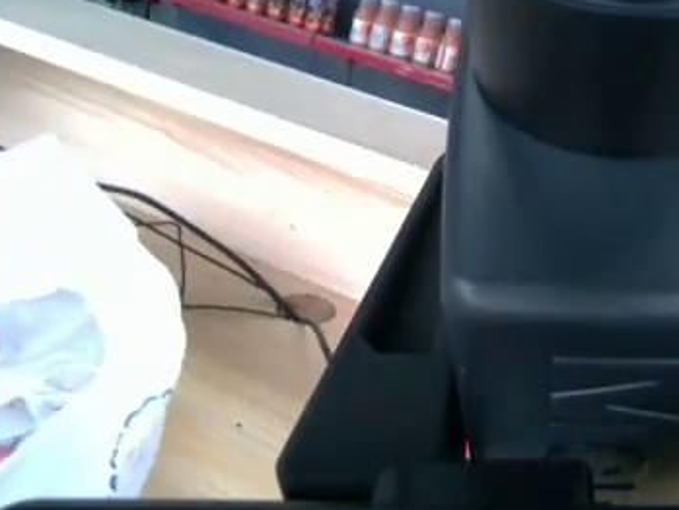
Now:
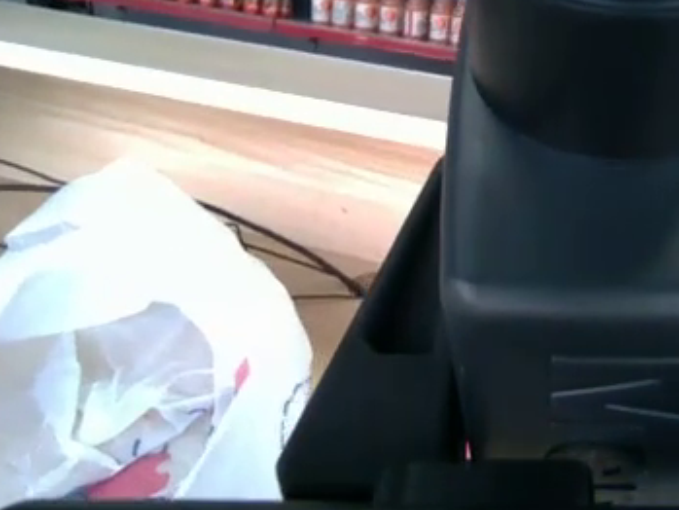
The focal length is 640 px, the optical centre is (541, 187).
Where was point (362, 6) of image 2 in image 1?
[400, 34]
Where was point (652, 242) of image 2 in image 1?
on the gripper
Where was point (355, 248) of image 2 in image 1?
[295, 266]
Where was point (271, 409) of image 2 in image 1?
[111, 418]
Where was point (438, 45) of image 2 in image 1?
hidden
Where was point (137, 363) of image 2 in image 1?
[25, 347]
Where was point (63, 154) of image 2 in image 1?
[43, 131]
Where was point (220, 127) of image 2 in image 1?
[189, 128]
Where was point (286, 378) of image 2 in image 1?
[143, 388]
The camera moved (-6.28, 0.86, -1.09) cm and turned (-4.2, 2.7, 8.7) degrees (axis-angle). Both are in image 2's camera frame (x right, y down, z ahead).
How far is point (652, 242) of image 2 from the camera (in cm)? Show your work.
Same point in image 1: it moves with the camera, so can't triangulate
Depth by eye ≈ 6.3 cm
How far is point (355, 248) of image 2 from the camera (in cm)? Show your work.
Same point in image 1: (295, 266)
Lens distortion: small
With the camera's turn undone = (295, 266) rotated by (4.2, -2.7, -8.7) degrees = (274, 259)
Parallax in x = 274 − 355 = -81 px
Pixels from centre = 274 − 541 = -267 px
Depth = (focal length × move right − pixels from centre × move ahead) ÷ parallax = (640 × (-6.28) − (-267) × (-1.09)) ÷ (-81) = (-4019.2 − 291.03) ÷ (-81) = -4310.23 ÷ (-81) = 53.2 cm
